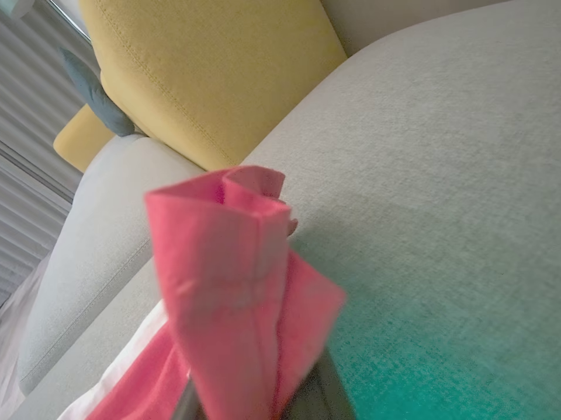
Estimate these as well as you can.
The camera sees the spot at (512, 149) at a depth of 14.9 cm.
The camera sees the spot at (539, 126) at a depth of 14.9 cm.
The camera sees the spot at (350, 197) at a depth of 19.1 cm.
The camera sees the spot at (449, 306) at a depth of 11.7 cm.
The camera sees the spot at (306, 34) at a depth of 47.0 cm.
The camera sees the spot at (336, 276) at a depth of 15.6 cm.
